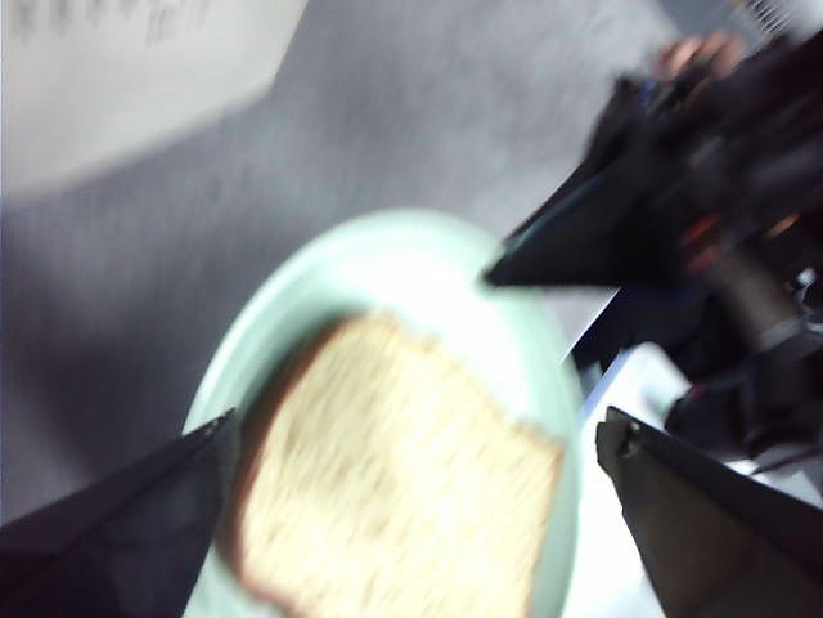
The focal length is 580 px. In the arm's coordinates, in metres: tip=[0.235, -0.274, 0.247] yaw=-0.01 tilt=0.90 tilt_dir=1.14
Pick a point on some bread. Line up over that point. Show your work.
Bread: at (397, 502)
Going straight down, the gripper lands at: (354, 479)
Error right in the image ~ 0.013 m
Error up in the image ~ -0.005 m
Image right, in the arm's axes = (cos(yaw), sin(yaw)) = (cos(-0.01), sin(-0.01)) = (1.000, -0.010)
Image up, in the arm's axes = (-sin(yaw), cos(yaw)) = (0.010, 1.000)
Move = error right * image right + error up * image up = 0.013 * (1.000, -0.010) + (-0.005) * (0.010, 1.000) = (0.013, -0.005) m
New position = tip + move = (0.235, -0.274) + (0.013, -0.005) = (0.248, -0.279) m
Distance to move = sqrt(0.013**2 + (-0.005)**2) = 0.014 m
Lined up to begin with (within 0.02 m)? 0.014 < 0.02, so yes
